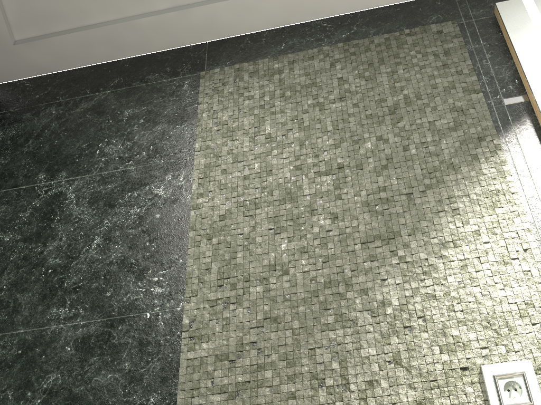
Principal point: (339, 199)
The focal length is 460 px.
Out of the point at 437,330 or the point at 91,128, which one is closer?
the point at 437,330

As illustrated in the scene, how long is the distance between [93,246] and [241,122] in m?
0.66

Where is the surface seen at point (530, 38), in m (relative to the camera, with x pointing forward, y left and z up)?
(1.63, -0.67, 0.57)

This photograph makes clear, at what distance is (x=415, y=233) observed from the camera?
1377mm

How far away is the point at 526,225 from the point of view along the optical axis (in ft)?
4.36

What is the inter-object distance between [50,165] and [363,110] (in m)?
1.21

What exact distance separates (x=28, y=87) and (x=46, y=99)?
0.15 m

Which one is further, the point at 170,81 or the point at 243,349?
the point at 170,81

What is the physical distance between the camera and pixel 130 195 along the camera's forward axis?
163 cm

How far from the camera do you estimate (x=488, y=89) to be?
1.60 metres

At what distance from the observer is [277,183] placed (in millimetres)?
1549

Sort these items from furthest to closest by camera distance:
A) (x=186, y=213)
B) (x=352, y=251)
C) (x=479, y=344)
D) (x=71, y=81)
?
(x=71, y=81), (x=186, y=213), (x=352, y=251), (x=479, y=344)

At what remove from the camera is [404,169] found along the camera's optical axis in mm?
1494

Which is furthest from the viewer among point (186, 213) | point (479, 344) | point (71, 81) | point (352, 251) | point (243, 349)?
point (71, 81)

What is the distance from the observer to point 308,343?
4.15ft

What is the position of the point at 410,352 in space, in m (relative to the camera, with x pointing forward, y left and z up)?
(1.21, -0.18, -0.40)

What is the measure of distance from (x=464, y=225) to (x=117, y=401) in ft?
3.60

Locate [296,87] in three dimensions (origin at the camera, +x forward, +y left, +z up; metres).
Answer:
(1.76, 0.16, 0.43)

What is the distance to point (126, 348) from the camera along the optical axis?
1.35 meters

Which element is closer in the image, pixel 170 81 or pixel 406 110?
pixel 406 110

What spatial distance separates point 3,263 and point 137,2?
42.9 inches

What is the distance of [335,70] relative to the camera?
177 centimetres

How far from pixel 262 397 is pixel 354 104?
101 cm
